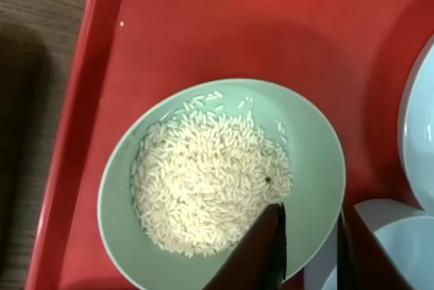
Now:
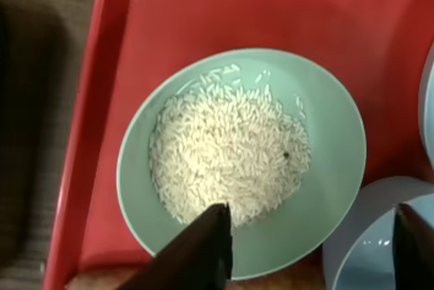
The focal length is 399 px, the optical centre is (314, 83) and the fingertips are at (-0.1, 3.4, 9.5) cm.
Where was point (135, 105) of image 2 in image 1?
[118, 133]
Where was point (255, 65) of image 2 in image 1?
[238, 92]
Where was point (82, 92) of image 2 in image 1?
[65, 121]
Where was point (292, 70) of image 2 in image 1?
[274, 98]
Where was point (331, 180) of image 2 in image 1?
[312, 203]
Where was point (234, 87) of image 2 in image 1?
[217, 114]
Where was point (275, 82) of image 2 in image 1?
[257, 108]
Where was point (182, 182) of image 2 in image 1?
[163, 208]
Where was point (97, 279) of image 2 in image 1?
out of view
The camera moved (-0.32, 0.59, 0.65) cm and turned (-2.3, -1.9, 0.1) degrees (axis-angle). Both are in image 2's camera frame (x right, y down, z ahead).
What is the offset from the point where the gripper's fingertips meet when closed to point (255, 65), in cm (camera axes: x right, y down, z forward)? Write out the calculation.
In image 1: (238, 92)
Lens distortion: small
With the camera's turn undone = (238, 92) rotated by (2.3, 1.9, -0.1) degrees = (252, 76)
Parallax in y = 76 − 65 = 11 px
Pixels from centre = 76 − 83 = -7 px
Depth = (focal length × move down − pixels from centre × move ahead) / parallax = (399 × 0.59 − (-7) × 0.65) / 11 = (235.41 − (-4.55)) / 11 = 239.96 / 11 = 21.8 cm
Right of the camera = (x − centre x) × depth / focal length = (255 − 314) × 21.8 / 399 = -3.2 cm
Down from the camera = (y − centre y) × depth / focal length = (65 − 83) × 21.8 / 399 = -1.0 cm
From the fingertips = (right, down, depth) − fingertips = (-3.2, -1.0, 21.8) − (-0.1, 3.4, 9.5) = (-3.1, -4.4, 12.3) cm
Would closing now pinch that exact spot? no
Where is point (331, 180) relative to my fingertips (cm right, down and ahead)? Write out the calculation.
In image 1: (312, 203)
Lens distortion: small
With the camera's turn undone = (312, 203) rotated by (2.3, 1.9, -0.1) degrees = (325, 186)
Parallax in x = 325 − 331 = -6 px, too small to triangulate
Depth by eye ≈ 22.8 cm
Right of the camera = (x − centre x) × depth / focal length = (331 − 314) × 22.8 / 399 = 1.0 cm
Down from the camera = (y − centre y) × depth / focal length = (180 − 83) × 22.8 / 399 = 5.5 cm
From the fingertips = (right, down, depth) − fingertips = (1.0, 5.5, 22.8) − (-0.1, 3.4, 9.5) = (1.1, 2.1, 13.3) cm
Would closing now pinch that exact spot? no
